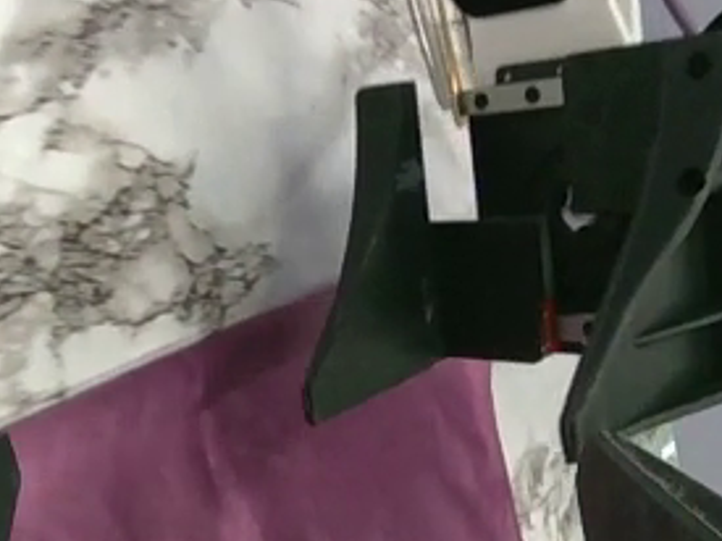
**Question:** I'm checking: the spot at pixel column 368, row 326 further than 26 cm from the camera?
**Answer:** Yes.

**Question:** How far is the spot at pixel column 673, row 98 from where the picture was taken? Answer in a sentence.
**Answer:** Seen from the camera, the spot at pixel column 673, row 98 lies at a depth of 28.8 cm.

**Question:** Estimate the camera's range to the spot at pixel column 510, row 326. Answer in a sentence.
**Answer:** Looking through the camera, the spot at pixel column 510, row 326 is about 35.5 cm away.

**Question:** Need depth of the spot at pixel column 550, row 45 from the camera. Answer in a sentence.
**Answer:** From where the picture was taken, the spot at pixel column 550, row 45 is about 34.3 cm away.

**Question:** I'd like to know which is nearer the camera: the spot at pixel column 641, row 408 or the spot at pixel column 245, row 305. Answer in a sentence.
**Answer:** Of the spot at pixel column 641, row 408 and the spot at pixel column 245, row 305, the camera is closer to the spot at pixel column 641, row 408.

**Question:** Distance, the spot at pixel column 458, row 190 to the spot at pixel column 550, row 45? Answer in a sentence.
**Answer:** Taking depth into account, the spot at pixel column 458, row 190 and the spot at pixel column 550, row 45 are 23.3 cm apart.

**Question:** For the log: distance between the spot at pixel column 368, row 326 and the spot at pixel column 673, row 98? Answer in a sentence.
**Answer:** The Euclidean distance from the spot at pixel column 368, row 326 to the spot at pixel column 673, row 98 measures 11.6 cm.

